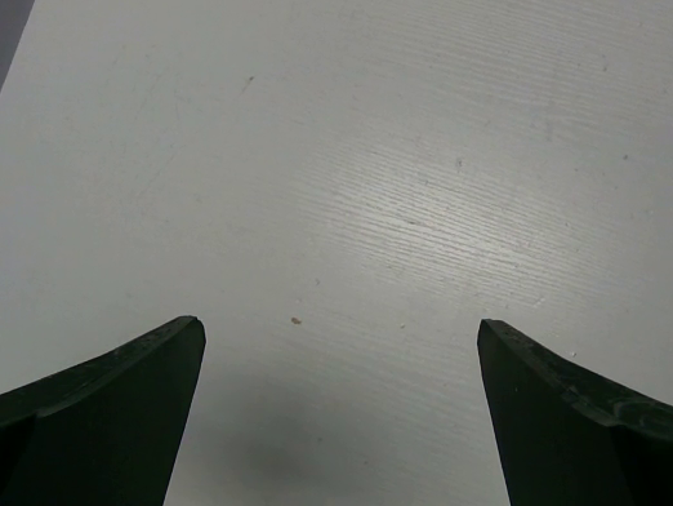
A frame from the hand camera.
the spot at pixel [22, 266] depth (from camera):
35.7 cm
depth to the spot at pixel [436, 300]:
33.6 cm
the spot at pixel [203, 278] distance from lens:
34.8 cm
the spot at pixel [436, 300] ↔ the spot at pixel [658, 114] distance:
19.8 cm
the spot at pixel [658, 114] depth (from camera):
33.8 cm
